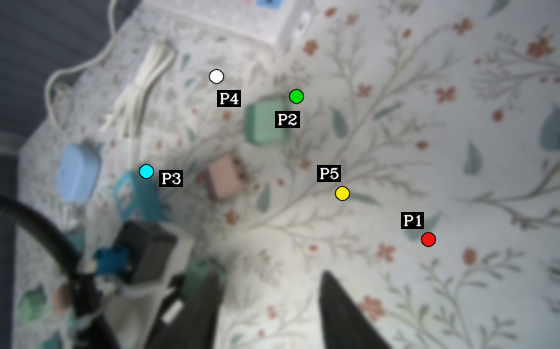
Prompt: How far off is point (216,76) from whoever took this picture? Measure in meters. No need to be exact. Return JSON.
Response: {"estimate_m": 0.28}

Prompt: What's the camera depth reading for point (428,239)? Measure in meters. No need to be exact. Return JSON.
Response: {"estimate_m": 0.16}

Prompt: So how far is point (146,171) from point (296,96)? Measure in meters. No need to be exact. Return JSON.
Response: {"estimate_m": 0.27}

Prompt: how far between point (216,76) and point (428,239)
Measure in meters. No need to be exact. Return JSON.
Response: {"estimate_m": 0.30}

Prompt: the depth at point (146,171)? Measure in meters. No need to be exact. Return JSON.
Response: {"estimate_m": 0.33}

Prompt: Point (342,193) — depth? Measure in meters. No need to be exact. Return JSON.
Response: {"estimate_m": 0.19}

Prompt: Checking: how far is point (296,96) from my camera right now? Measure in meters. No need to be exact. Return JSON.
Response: {"estimate_m": 0.22}

